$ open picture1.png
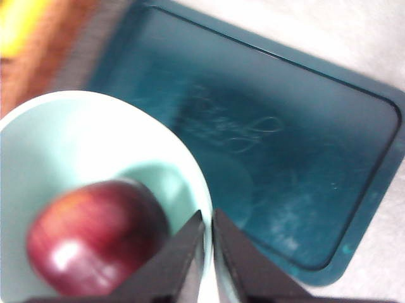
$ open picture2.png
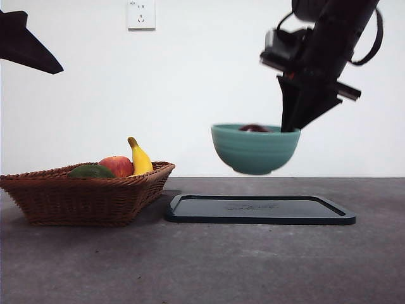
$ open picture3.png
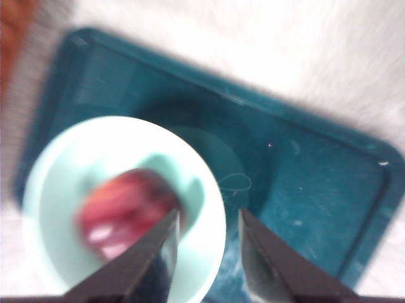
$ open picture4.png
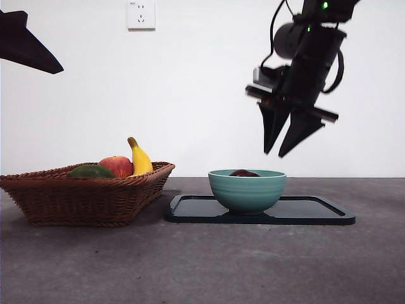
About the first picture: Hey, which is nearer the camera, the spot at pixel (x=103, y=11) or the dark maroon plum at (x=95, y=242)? the dark maroon plum at (x=95, y=242)
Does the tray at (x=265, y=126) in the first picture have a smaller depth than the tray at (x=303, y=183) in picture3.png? no
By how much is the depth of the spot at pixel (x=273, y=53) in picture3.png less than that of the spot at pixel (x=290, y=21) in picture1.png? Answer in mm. 50 mm
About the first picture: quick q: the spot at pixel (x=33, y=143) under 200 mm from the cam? yes
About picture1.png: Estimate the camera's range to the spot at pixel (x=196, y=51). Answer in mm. 254 mm
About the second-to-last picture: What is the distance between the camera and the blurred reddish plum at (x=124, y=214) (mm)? 166 mm
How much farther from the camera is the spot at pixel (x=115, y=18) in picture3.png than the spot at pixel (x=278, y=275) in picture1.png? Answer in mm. 141 mm
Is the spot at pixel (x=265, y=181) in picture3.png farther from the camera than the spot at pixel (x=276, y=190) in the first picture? no
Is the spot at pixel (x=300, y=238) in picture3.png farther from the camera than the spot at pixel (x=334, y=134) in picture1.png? no
